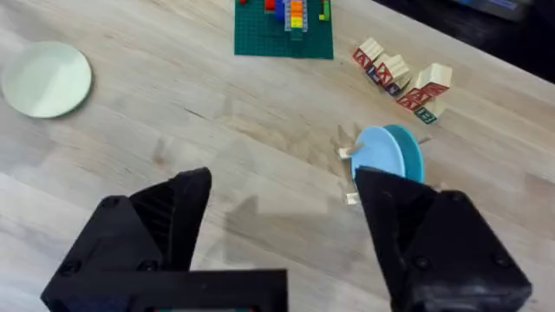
Prompt: Can you tell how far the light blue plate seen at 378,155 is from the camera?
1) 41.0 cm
2) 21.3 cm
Response: 1)

Prompt: I want the one farther from the camera, pixel 451,51 or the darker teal plate seen at 411,149.
1) pixel 451,51
2) the darker teal plate seen at 411,149
Response: 1)

Prompt: What margin of depth does pixel 502,136 have over pixel 214,245?
1) 1.8 cm
2) 9.5 cm
3) 5.4 cm
4) 3.1 cm
Response: 2)

Prompt: I want to know how far pixel 449,34 is from the camera.
1) 90.3 cm
2) 280.9 cm
3) 159.2 cm
Response: 3)

